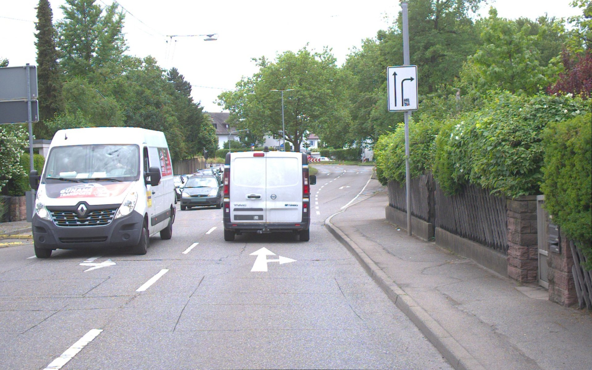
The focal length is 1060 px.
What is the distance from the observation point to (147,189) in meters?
19.4

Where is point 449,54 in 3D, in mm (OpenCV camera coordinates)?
(8950, -7297, 60998)

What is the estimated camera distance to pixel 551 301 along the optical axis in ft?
35.9

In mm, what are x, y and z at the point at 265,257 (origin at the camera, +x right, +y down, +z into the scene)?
(-501, 1303, 18155)

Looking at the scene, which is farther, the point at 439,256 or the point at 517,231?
the point at 439,256

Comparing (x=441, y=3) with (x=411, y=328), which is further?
(x=441, y=3)

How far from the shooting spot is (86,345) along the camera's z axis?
9.03m

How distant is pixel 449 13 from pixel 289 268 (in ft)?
146

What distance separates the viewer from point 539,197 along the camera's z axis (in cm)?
1201

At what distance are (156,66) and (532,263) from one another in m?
63.0

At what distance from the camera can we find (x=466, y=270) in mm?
14067

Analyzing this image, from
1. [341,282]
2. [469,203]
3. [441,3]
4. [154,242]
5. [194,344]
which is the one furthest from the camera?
[441,3]

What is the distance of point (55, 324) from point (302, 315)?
2.50m

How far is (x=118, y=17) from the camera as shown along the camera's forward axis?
262 ft

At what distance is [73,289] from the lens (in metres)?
13.3

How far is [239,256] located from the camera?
18.4 meters

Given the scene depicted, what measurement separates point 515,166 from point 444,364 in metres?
4.75

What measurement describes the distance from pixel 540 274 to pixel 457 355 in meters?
4.21

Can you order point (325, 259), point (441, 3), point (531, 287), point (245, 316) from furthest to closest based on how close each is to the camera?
point (441, 3) > point (325, 259) > point (531, 287) > point (245, 316)

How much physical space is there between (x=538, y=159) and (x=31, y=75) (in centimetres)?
1653

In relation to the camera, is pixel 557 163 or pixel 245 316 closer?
pixel 557 163

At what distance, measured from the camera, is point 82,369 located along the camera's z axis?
8.01 m

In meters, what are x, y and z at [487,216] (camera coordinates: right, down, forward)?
(2.70, 0.49, 14.77)
